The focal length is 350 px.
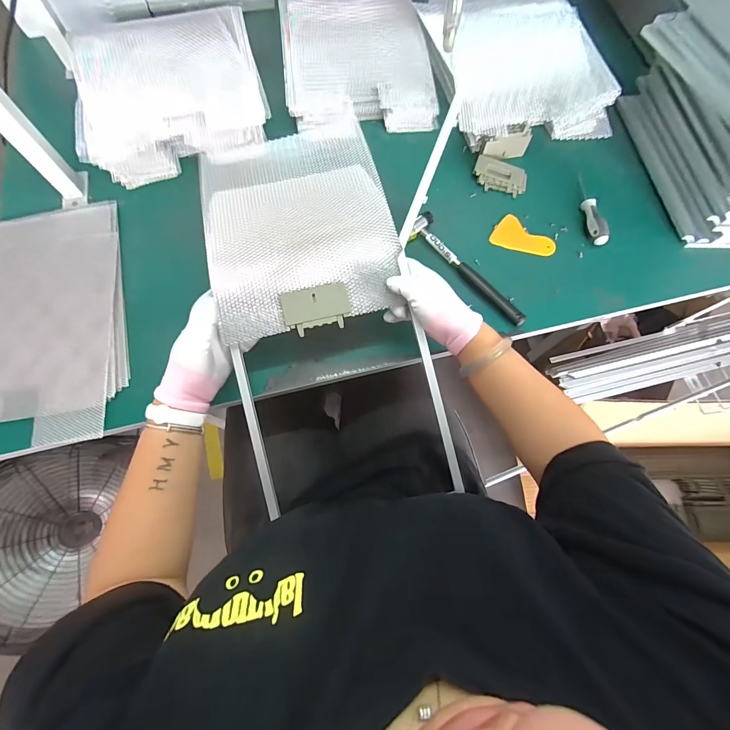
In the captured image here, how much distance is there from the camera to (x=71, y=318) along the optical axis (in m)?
0.511

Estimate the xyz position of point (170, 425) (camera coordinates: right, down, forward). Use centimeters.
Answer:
(-22.0, 6.9, 39.9)

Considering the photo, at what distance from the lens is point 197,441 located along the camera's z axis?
0.423 meters

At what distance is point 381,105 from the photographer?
0.638m

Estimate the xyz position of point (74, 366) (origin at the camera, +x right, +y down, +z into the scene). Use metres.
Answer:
(-0.401, 0.002, 0.488)

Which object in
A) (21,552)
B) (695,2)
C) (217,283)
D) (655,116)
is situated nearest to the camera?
(217,283)

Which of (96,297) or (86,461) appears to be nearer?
(96,297)

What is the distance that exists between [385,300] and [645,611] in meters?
0.369

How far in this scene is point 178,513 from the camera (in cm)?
39.3

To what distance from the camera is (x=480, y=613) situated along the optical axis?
0.234 m

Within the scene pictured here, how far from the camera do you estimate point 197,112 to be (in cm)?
59.7

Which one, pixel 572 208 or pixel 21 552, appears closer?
pixel 572 208

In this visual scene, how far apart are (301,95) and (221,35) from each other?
7.53 inches

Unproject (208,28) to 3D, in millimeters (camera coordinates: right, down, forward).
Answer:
(-287, -619, 649)

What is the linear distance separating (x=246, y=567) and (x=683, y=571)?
0.308 meters

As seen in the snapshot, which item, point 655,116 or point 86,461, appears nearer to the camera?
point 655,116

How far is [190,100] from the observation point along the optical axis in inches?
23.44

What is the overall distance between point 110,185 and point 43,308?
0.824ft

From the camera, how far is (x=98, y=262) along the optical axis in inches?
21.58

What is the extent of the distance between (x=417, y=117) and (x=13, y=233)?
2.321 feet

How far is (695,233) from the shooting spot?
599 mm

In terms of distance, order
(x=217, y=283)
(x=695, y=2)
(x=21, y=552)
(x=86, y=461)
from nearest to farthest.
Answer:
1. (x=217, y=283)
2. (x=695, y=2)
3. (x=21, y=552)
4. (x=86, y=461)

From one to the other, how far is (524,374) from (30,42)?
117.9 centimetres
